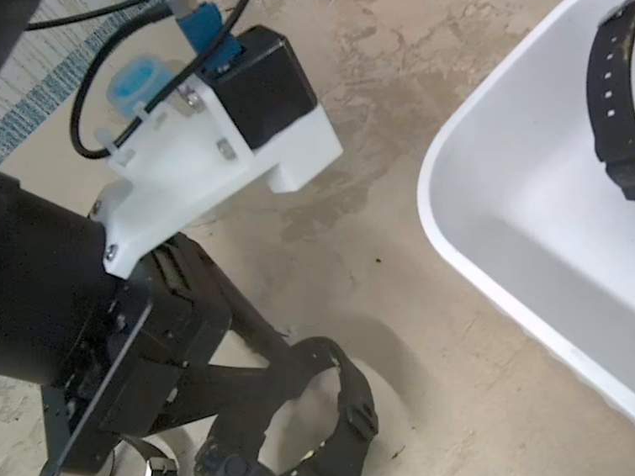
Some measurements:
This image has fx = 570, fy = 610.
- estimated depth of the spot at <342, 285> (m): 0.321
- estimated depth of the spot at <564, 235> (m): 0.265
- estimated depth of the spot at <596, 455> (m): 0.208
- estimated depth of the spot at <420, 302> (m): 0.289
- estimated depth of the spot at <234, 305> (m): 0.229
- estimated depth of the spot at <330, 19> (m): 0.457
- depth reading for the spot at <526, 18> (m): 0.360
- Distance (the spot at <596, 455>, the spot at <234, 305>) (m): 0.157
